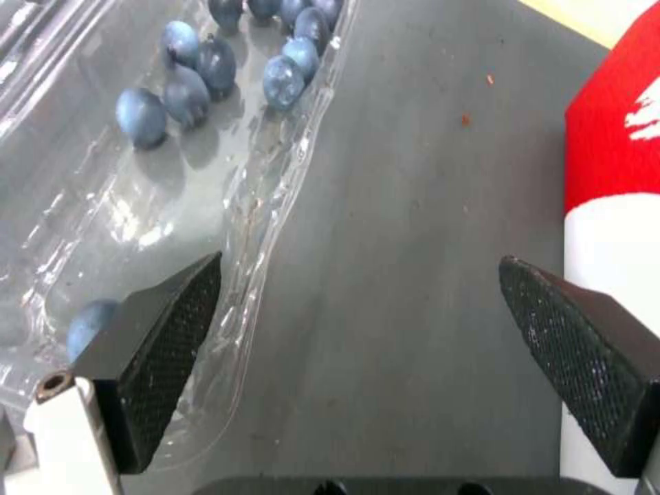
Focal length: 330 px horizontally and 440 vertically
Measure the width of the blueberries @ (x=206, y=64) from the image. 1.8 cm, roughly.
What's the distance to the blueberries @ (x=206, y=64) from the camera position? The camera is 16.2 cm from the blueberries @ (x=206, y=64).
